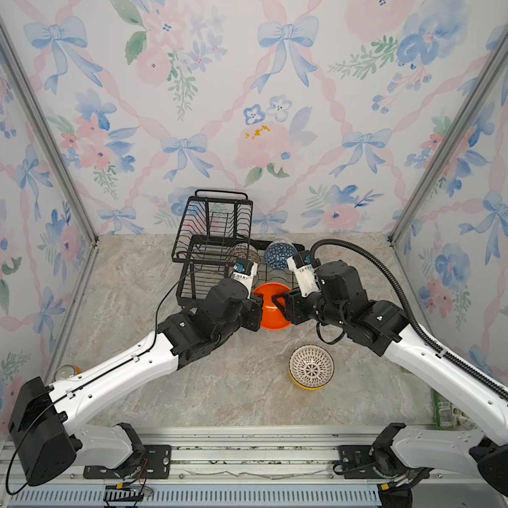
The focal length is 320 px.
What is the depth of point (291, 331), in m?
0.981
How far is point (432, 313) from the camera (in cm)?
105.9
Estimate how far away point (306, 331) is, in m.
0.976
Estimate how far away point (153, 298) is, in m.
1.062
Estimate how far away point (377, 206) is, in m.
1.158
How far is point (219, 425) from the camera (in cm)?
81.0
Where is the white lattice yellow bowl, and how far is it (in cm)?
(310, 366), 86.8 cm
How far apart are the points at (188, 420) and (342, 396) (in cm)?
41.7
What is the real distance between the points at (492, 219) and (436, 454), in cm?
61.7
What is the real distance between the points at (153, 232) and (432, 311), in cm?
103.5
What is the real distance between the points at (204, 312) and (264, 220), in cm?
74.2
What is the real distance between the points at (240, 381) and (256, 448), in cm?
16.6
